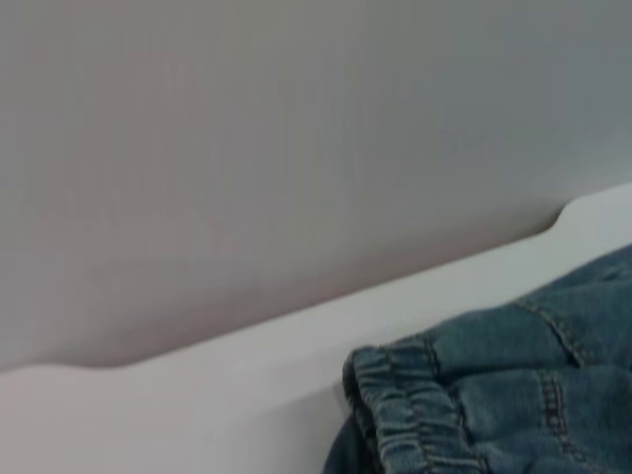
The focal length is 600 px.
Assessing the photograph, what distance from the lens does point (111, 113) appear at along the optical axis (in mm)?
276

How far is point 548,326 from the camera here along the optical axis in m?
0.277

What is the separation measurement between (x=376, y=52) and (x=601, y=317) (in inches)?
6.78

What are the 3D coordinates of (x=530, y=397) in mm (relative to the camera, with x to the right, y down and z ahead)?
(91, 65, 249)

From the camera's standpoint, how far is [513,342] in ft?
0.875

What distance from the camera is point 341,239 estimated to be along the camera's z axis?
0.384 meters

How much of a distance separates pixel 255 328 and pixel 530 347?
0.160 meters

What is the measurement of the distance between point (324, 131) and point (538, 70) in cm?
14.6

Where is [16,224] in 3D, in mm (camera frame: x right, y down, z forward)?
(-138, -7, 287)

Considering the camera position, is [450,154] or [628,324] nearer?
[628,324]

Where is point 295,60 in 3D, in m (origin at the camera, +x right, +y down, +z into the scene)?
(-0.007, -0.089, 0.301)

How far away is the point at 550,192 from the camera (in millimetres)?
450

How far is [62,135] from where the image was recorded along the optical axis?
0.894 ft

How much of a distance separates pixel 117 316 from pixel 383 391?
0.174 meters

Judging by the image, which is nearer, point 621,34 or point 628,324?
point 628,324

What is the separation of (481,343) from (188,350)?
0.168 m

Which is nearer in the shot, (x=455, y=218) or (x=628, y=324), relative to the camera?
(x=628, y=324)

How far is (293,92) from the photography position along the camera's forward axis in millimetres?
310

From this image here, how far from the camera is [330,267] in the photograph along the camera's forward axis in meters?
0.394

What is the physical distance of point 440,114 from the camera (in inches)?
14.21

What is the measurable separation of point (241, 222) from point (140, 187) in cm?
6.3
